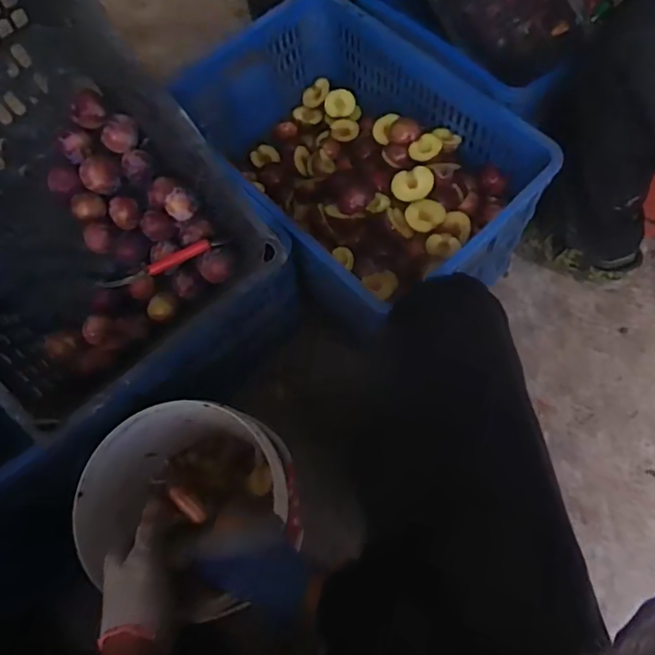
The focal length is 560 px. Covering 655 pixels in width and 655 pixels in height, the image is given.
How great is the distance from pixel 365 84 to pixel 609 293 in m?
0.591

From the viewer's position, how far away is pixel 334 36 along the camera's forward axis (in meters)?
0.983

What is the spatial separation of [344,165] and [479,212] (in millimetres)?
272

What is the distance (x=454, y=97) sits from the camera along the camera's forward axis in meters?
0.880

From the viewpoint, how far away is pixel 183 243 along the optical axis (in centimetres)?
81.4

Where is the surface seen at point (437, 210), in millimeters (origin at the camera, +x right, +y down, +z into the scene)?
(170, -181, 872)

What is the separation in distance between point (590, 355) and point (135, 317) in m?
0.771

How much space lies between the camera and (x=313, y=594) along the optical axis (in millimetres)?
474

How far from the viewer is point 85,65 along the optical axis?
81.6 cm

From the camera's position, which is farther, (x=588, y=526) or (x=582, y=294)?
(x=582, y=294)

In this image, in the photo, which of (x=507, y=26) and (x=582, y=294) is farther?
(x=582, y=294)

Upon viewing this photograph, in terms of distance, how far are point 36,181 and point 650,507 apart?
1.073m

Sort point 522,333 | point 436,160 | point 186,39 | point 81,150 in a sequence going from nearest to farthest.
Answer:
1. point 81,150
2. point 436,160
3. point 522,333
4. point 186,39

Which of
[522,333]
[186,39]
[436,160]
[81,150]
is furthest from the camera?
[186,39]

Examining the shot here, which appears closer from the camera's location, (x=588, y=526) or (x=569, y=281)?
(x=588, y=526)

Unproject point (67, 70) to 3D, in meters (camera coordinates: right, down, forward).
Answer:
(-0.373, -0.369, 0.810)

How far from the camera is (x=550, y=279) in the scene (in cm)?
106.0

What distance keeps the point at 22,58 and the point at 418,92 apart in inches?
23.27

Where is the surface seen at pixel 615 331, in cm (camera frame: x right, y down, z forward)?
(51.4, 0.7, 100.9)

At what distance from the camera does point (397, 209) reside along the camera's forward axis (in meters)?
0.871

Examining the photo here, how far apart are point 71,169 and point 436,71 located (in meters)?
0.568

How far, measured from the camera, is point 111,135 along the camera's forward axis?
789mm

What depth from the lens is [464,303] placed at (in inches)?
20.80
